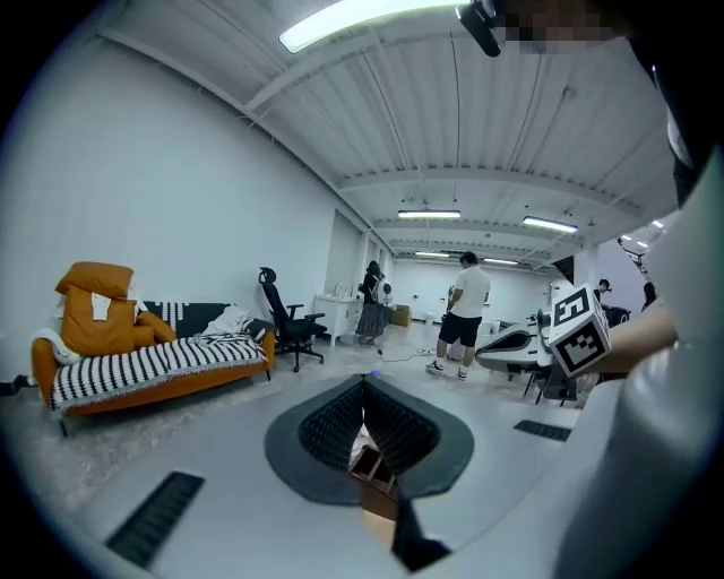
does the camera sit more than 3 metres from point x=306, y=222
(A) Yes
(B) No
B
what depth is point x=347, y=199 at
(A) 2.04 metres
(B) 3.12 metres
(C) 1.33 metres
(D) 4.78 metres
B
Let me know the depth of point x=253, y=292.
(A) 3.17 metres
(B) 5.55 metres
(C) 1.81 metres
C
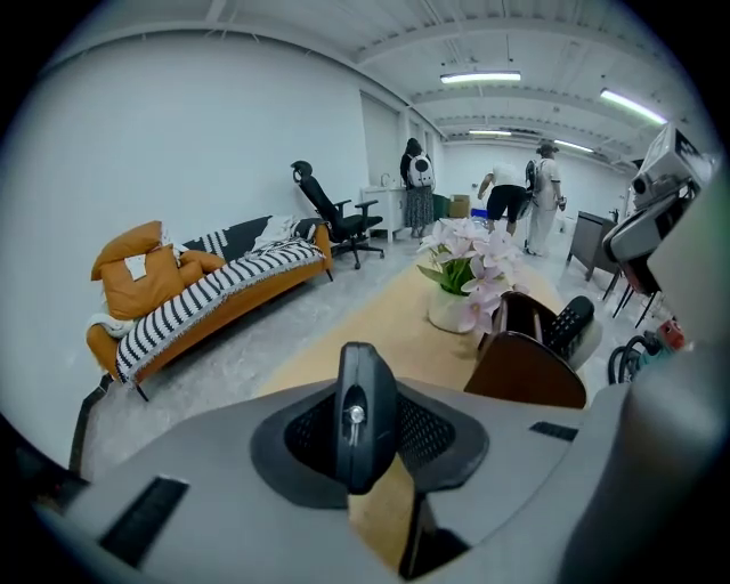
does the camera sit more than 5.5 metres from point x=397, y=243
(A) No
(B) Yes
A
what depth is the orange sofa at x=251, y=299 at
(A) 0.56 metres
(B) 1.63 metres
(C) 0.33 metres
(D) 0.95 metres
D
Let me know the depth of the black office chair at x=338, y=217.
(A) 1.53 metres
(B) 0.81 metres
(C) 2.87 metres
A
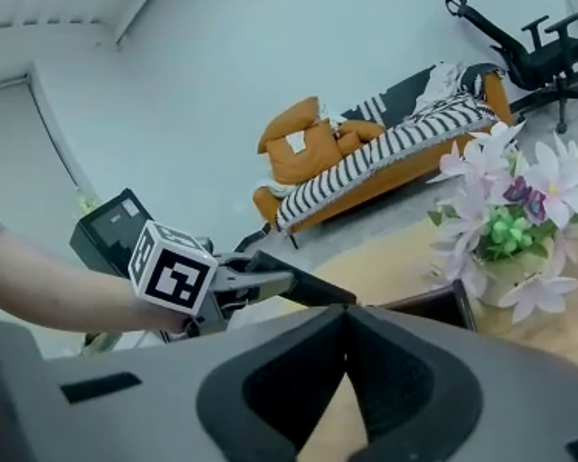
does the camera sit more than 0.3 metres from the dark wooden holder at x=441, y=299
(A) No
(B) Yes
A
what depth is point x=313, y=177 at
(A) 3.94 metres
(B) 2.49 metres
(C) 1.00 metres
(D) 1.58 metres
D
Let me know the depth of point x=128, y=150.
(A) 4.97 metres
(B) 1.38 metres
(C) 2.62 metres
C
